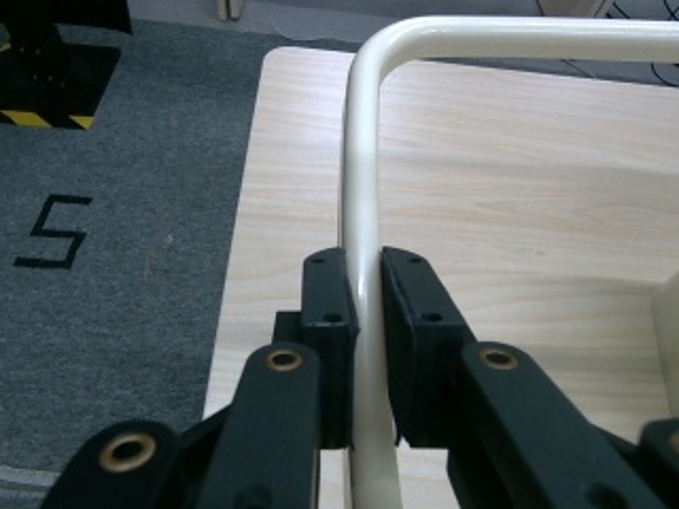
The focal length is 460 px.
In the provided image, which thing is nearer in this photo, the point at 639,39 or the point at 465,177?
the point at 639,39

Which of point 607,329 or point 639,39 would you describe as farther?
point 607,329

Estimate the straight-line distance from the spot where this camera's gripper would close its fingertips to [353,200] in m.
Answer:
0.020

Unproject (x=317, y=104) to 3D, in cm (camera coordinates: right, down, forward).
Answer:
(-1.8, -12.0, 36.7)

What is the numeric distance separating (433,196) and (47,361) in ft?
2.735

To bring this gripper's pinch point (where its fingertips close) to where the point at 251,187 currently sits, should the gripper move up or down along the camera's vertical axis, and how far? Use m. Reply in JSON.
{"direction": "up", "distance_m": 0.052}

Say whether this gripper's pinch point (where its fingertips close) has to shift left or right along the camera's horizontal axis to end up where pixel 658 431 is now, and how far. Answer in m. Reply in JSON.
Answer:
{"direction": "right", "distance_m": 0.034}

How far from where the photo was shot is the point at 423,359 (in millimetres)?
75

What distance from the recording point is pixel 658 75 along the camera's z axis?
5.255 feet

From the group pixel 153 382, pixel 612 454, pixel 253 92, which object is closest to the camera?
pixel 612 454

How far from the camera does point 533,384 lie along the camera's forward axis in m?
0.065

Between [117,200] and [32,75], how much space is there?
1.612 feet

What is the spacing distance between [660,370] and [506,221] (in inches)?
4.95

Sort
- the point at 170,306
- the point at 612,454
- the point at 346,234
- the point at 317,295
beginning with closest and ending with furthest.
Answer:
the point at 612,454, the point at 317,295, the point at 346,234, the point at 170,306

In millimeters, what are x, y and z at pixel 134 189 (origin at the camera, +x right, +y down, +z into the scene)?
(-491, -155, 1079)

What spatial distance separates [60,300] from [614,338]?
0.960 m

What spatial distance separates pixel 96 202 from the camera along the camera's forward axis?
1044mm

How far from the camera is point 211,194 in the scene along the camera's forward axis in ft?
3.614

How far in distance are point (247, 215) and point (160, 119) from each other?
3.505 ft

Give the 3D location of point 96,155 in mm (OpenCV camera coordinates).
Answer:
(-608, -247, 1120)

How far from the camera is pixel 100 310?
0.904 metres

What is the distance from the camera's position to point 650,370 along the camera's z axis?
272 mm

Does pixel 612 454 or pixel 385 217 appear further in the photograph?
pixel 385 217

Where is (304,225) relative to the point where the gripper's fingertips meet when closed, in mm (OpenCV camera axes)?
(-29, -25, 185)

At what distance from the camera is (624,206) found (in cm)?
34.5

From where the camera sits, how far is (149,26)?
1443 mm

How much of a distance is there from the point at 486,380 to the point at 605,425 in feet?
0.765
